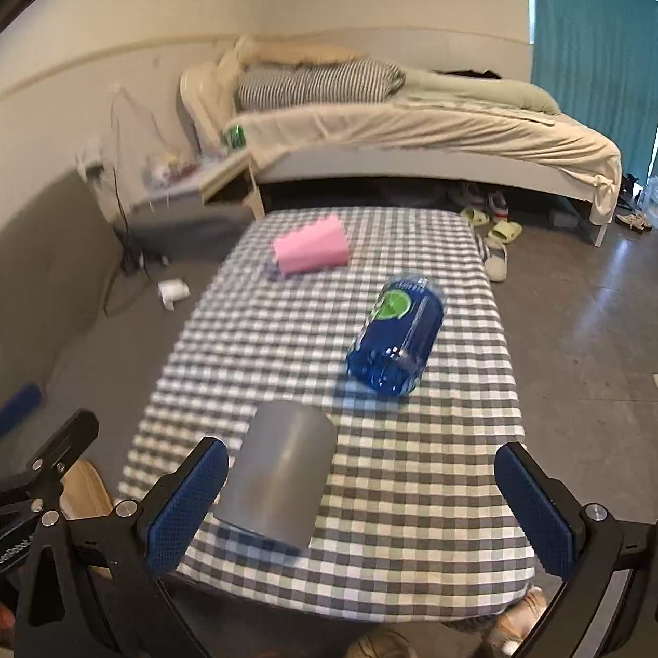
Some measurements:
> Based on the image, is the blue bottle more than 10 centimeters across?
no
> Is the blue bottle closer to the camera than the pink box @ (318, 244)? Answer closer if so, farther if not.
closer
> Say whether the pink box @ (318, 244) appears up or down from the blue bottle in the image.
up
